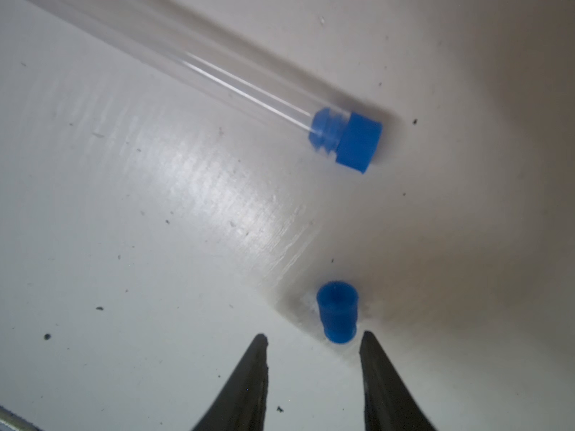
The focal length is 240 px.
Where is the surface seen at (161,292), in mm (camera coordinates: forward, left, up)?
(117, 57, -33)

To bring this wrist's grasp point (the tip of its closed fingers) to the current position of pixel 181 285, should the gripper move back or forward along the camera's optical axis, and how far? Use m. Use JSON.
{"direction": "forward", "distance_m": 0.018}

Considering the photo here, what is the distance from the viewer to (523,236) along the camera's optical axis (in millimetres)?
87

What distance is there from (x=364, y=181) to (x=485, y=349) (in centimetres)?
9.6

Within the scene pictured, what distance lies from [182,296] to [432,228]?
4.41 inches

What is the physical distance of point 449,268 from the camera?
95mm

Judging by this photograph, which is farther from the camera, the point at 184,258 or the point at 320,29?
the point at 184,258

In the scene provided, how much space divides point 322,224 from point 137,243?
8.0cm

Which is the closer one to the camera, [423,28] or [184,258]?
[423,28]

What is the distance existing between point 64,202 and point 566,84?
19.0 cm

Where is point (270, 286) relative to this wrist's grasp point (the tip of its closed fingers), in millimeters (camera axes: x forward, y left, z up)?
(14, 16, 19)

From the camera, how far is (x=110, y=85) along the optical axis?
90 mm

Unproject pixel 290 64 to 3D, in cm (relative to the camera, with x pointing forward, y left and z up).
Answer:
(7.9, -0.2, 4.7)

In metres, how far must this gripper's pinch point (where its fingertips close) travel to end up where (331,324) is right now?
0.01

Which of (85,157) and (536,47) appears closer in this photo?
(536,47)

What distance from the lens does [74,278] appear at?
0.394 ft

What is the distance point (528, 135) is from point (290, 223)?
0.09m

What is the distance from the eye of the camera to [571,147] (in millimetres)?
75

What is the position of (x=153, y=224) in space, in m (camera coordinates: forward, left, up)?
(0.106, 0.055, -0.003)

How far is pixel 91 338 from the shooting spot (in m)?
0.13

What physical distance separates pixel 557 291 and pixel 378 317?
0.244 ft

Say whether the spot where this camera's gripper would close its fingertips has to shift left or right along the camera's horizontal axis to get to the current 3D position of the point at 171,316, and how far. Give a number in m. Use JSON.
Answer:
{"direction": "left", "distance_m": 0.063}

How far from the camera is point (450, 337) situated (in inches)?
4.17

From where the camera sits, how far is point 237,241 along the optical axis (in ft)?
0.34

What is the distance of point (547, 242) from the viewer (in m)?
0.09
